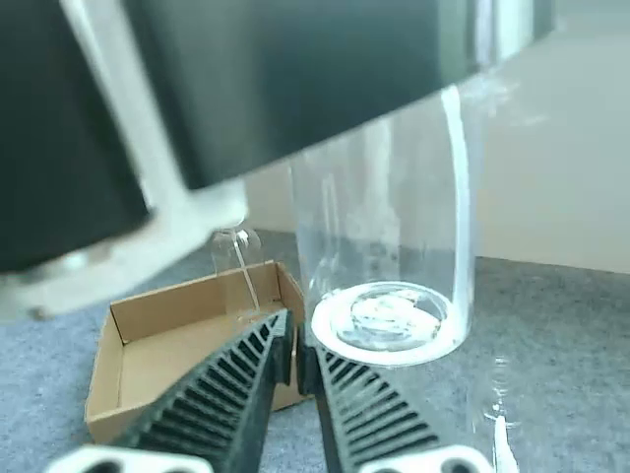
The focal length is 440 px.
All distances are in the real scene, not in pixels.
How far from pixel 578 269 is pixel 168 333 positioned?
379mm

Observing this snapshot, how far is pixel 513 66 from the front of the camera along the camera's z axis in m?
0.371

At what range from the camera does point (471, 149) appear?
1.369 ft

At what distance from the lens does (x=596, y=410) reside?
10.36 inches

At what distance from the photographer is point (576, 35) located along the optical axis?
0.340 metres

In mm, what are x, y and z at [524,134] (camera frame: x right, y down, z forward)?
(173, -89, 389)

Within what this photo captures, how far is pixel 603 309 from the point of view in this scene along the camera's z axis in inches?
13.81

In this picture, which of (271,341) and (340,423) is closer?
(340,423)

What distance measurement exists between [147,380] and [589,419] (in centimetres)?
30.5

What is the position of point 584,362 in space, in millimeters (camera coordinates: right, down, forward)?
(175, 85, 302)

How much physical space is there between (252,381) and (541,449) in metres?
0.215

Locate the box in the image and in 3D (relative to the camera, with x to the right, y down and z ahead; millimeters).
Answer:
(188, 340), at (-121, 91, 390)

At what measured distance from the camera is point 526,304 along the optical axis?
372 millimetres

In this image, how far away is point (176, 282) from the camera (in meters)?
0.507

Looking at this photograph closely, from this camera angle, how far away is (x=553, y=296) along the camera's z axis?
37.8 centimetres

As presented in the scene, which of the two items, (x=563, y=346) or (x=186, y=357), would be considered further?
(x=186, y=357)

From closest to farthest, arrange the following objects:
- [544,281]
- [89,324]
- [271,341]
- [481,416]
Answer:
[271,341] < [481,416] < [544,281] < [89,324]
